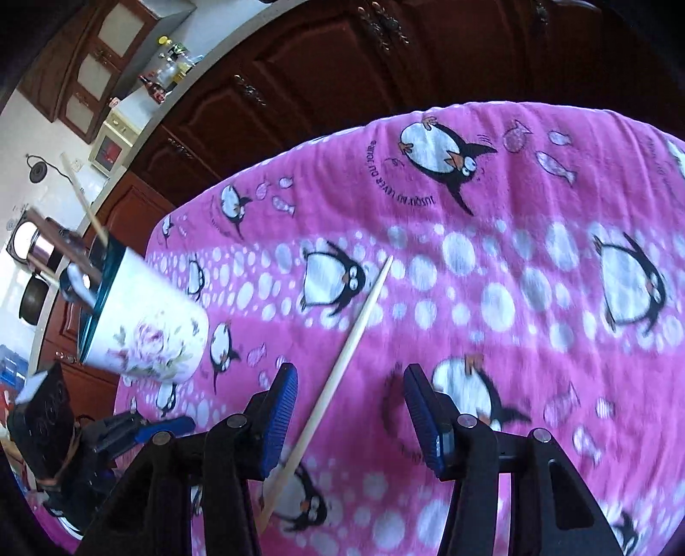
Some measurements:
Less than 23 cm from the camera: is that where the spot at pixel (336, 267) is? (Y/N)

Y.

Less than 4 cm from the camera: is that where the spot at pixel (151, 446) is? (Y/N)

N.

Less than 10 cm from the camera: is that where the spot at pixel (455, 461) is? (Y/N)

Y.

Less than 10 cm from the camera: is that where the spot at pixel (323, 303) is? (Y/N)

N.

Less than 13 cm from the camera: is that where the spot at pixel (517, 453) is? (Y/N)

Y.

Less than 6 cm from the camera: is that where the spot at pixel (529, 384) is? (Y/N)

N.

